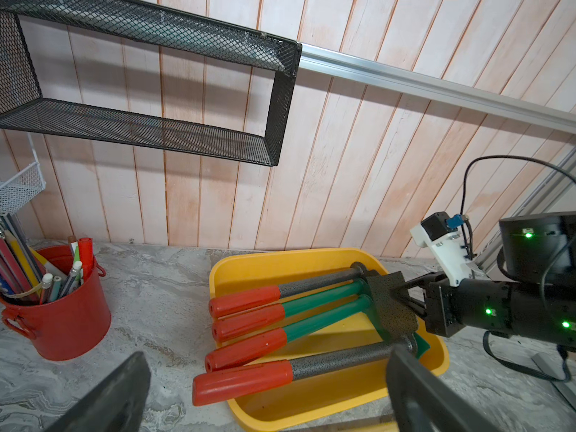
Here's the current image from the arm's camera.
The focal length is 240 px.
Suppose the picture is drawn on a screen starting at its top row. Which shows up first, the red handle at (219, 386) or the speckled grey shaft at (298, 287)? the speckled grey shaft
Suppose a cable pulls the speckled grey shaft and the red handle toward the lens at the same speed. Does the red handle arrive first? yes
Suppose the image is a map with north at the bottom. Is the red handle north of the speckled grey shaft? yes
